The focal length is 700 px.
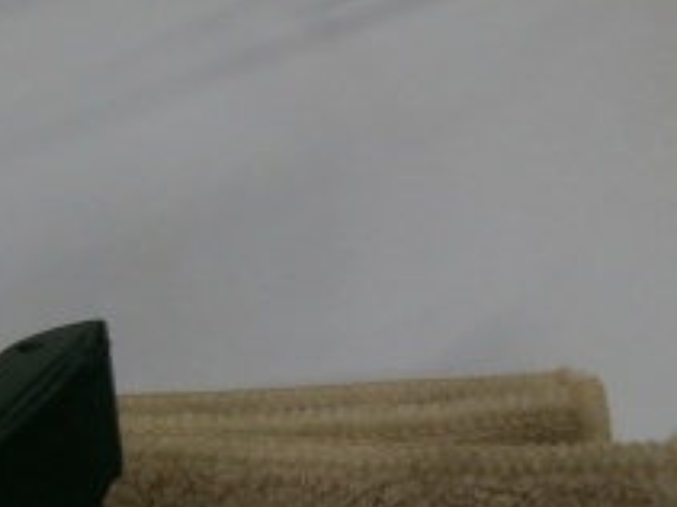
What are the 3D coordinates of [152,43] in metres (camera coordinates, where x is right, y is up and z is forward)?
(-0.057, 0.064, 0.221)

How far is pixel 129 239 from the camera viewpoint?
0.571ft

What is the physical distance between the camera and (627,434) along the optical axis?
0.494 feet

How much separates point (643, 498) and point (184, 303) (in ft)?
0.348

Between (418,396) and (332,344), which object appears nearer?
(418,396)

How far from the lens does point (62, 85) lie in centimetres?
20.6

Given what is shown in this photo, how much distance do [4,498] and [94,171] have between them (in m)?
0.133

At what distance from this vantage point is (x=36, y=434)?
0.235 feet

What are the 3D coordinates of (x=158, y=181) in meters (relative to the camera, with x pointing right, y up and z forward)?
(-0.047, 0.019, 0.186)

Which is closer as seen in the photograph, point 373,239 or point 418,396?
point 418,396

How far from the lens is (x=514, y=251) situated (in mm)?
181

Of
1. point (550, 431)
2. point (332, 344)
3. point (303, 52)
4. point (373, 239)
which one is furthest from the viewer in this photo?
point (303, 52)

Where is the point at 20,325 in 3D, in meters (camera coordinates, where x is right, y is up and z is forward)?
(-0.071, -0.016, 0.156)

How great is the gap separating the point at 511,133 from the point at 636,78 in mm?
56

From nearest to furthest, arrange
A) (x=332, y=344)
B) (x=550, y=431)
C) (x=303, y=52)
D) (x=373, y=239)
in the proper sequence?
1. (x=550, y=431)
2. (x=332, y=344)
3. (x=373, y=239)
4. (x=303, y=52)

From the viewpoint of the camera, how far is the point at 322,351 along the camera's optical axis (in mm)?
158

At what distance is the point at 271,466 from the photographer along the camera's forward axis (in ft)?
0.336

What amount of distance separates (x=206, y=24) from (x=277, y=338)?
0.392 ft

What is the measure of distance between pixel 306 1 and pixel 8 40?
0.309 feet

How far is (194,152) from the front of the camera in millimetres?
194

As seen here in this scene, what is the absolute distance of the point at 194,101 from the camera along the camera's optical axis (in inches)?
8.13

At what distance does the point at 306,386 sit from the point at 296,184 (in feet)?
0.207

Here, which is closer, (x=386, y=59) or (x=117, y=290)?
(x=117, y=290)
